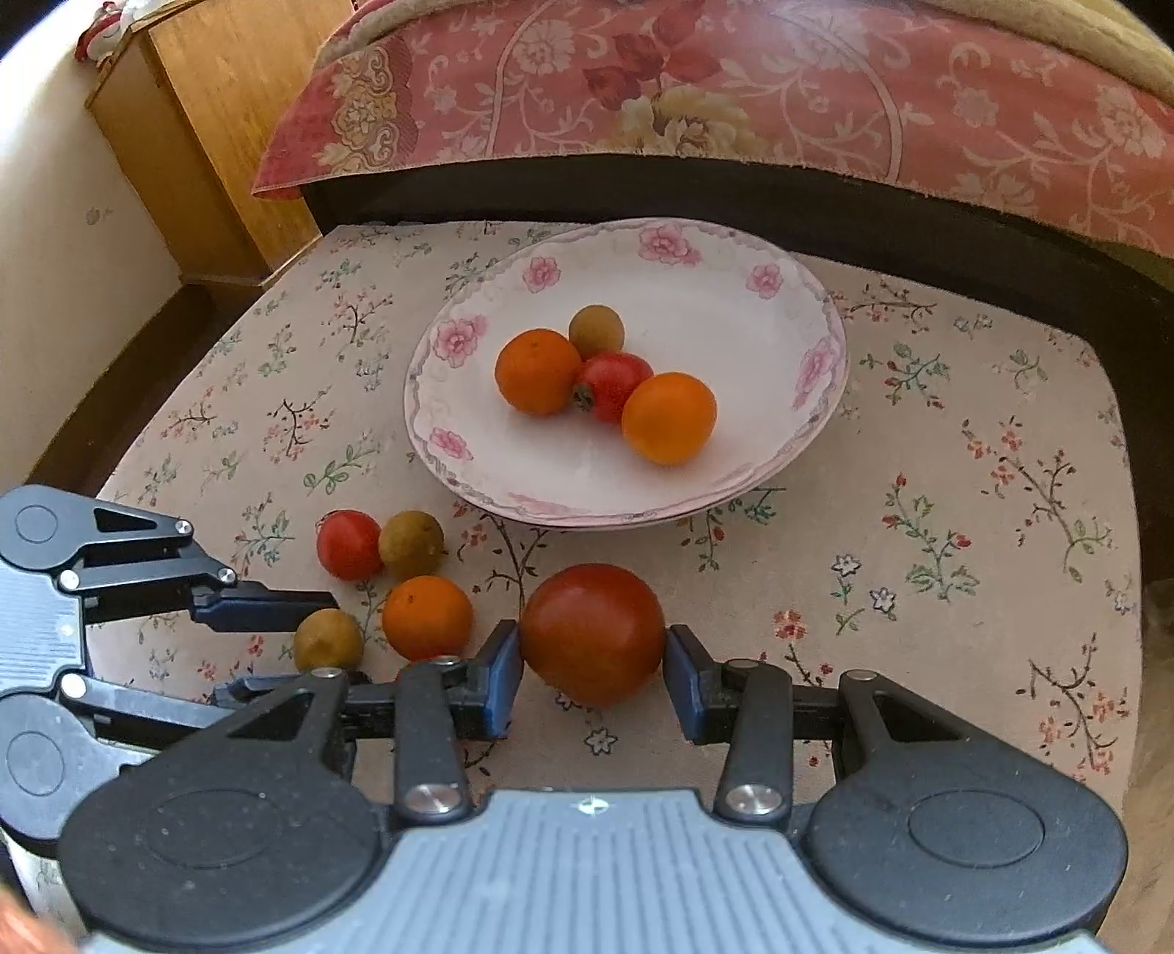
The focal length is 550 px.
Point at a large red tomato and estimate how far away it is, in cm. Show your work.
Pixel: (591, 633)
Opposite edges: (534, 591), (655, 672)
Span in pixels = √((655 − 534)² + (672 − 591)²) = 146 px
Actual span ≈ 3.7 cm
Depth = focal length × actual span ÷ span in pixels = 550 × 3.7 ÷ 146 = 13.9 cm
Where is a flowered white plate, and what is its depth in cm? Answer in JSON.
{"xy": [793, 434], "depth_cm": 17.0}
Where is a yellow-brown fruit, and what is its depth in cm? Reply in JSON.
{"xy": [327, 639], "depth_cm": 17.3}
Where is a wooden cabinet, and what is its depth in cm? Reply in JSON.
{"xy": [213, 125], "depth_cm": 48.4}
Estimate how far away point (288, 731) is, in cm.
7.5
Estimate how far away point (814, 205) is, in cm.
23.9
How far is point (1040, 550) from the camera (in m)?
0.154
